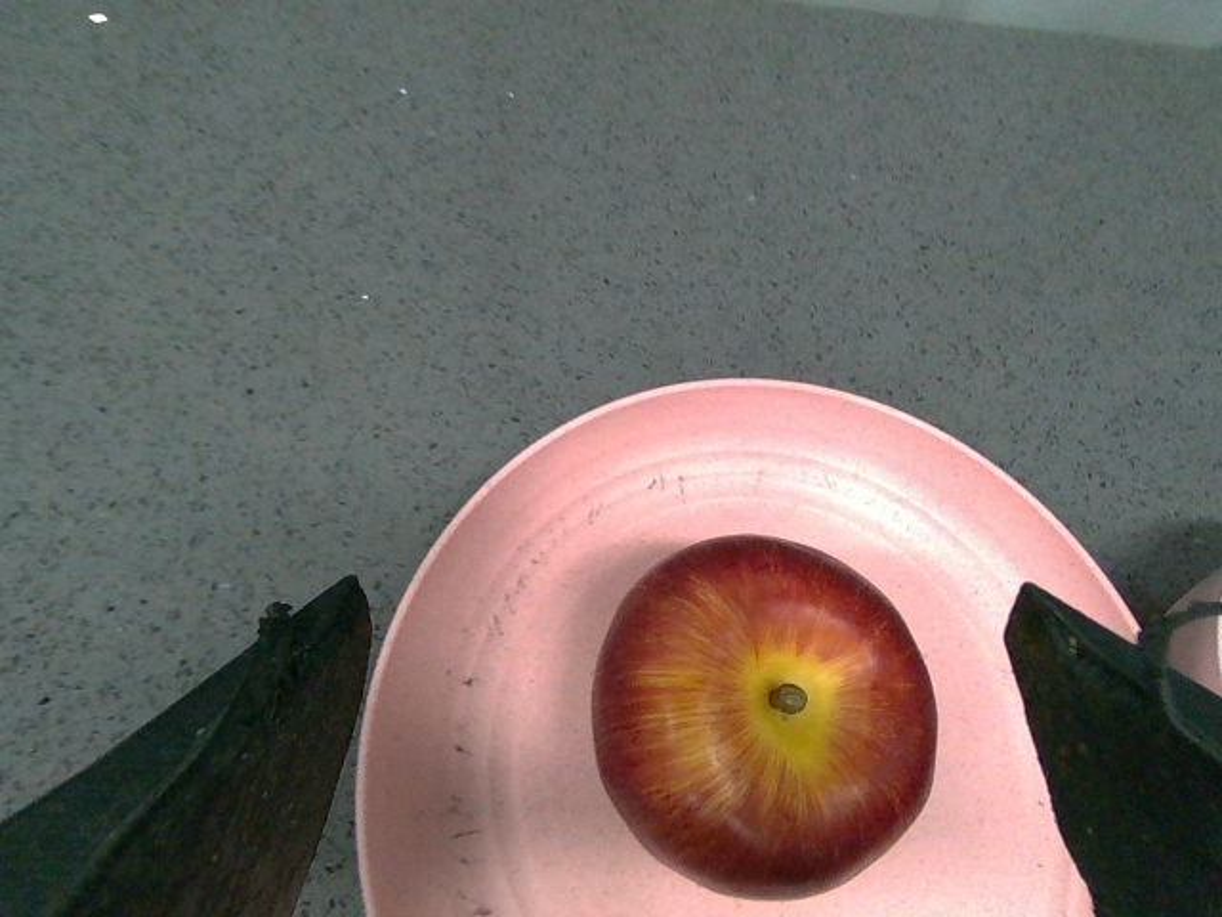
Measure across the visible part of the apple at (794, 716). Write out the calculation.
True size: about 7.3 cm
Edge pixels: (592, 716), (934, 716)
Size in the image = 934 - 592 = 342 px
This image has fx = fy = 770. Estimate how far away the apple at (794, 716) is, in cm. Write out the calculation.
Distance from the camera = focal length * true size / size in the image = 770 * 7.3 / 342 = 16.4 cm
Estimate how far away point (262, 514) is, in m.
0.239
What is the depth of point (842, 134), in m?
0.350
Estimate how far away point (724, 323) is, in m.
0.292
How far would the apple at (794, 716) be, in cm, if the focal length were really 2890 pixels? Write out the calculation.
Distance from the camera = focal length * true size / size in the image = 2890 * 7.3 / 342 = 61.7 cm
